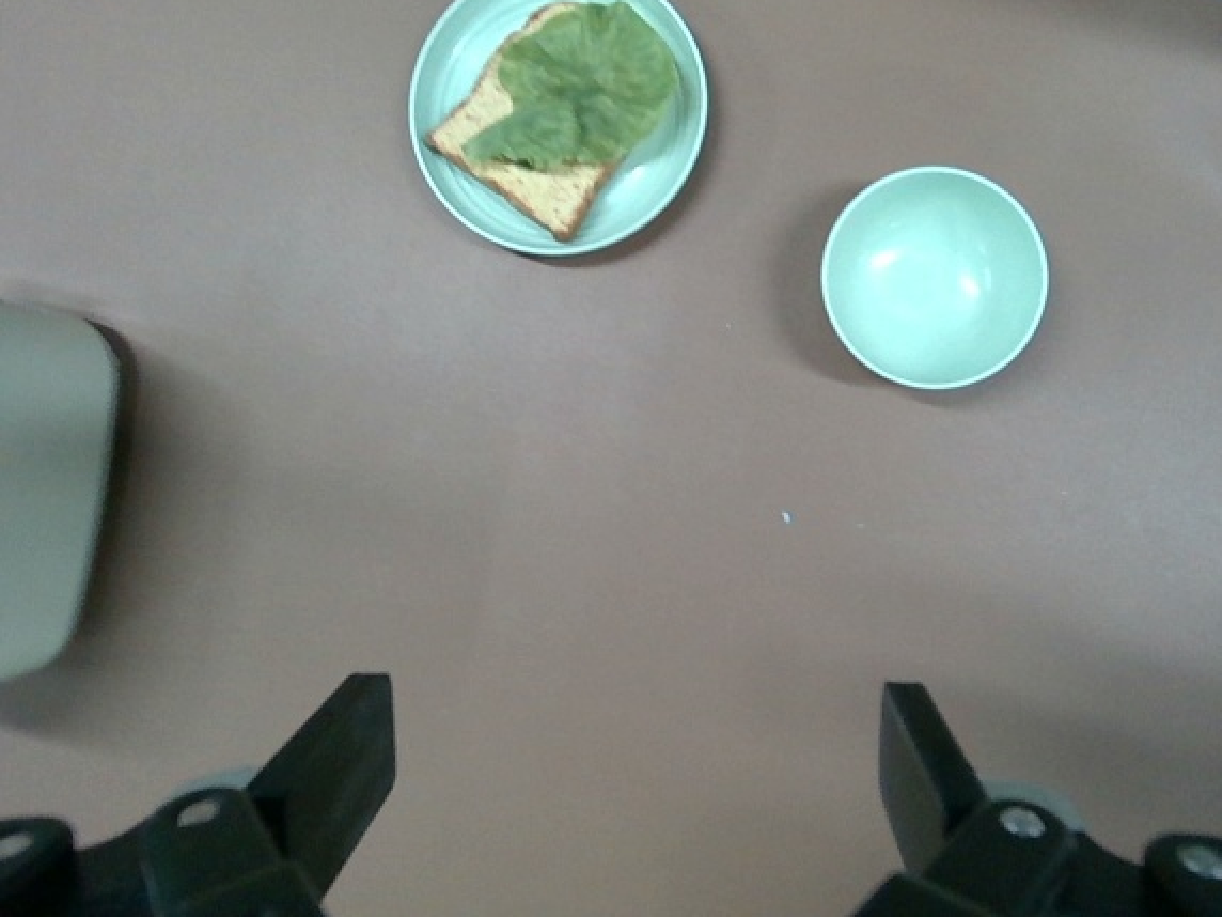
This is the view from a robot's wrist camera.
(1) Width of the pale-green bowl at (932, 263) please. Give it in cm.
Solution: About 14 cm.
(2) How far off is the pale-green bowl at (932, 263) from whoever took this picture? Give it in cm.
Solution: About 54 cm.
